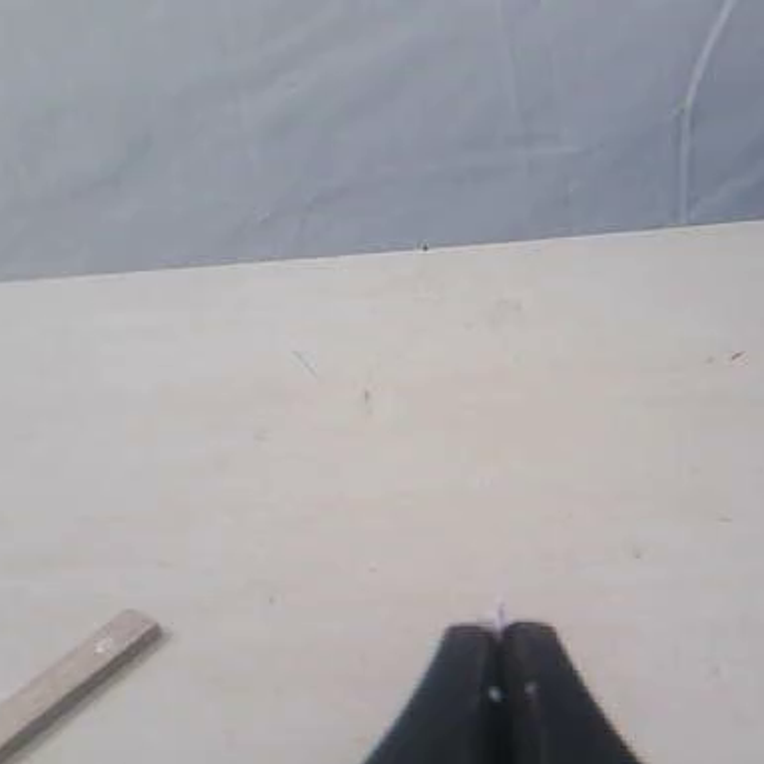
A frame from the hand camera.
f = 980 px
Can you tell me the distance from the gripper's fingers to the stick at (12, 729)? 11.7 in
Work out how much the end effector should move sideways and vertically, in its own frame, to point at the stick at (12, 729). left by 6.7 in, then down by 5.8 in
